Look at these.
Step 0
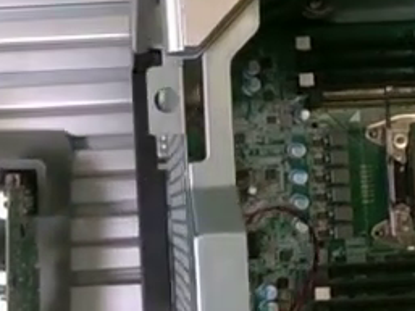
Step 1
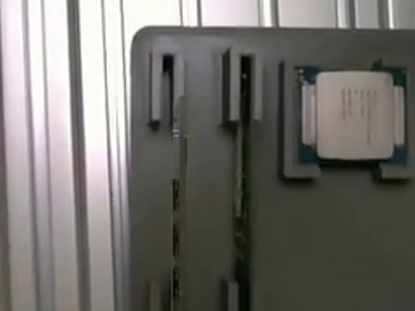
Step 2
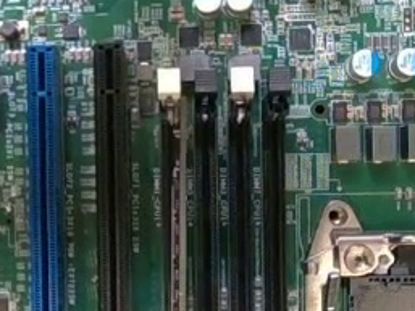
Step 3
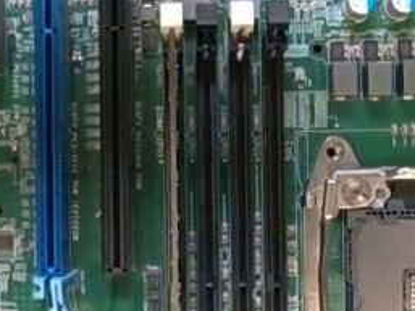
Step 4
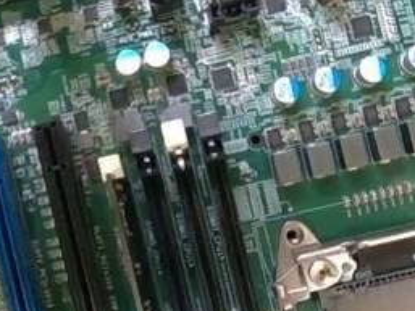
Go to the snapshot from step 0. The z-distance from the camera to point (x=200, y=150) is 22.5cm.
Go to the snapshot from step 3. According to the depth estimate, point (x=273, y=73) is 20.2cm from the camera.
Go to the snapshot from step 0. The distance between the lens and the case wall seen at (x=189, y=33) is 21.5cm.
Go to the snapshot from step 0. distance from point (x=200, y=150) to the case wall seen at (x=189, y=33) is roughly 4.1cm
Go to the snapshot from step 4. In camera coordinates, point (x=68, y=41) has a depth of 20.6cm.
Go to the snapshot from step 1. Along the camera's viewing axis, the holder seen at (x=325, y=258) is 32.0cm out.
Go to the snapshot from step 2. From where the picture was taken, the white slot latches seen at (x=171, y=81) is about 18.0cm away.
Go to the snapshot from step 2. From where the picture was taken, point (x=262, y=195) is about 19.6cm away.
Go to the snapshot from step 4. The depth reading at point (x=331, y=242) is 20.5cm.
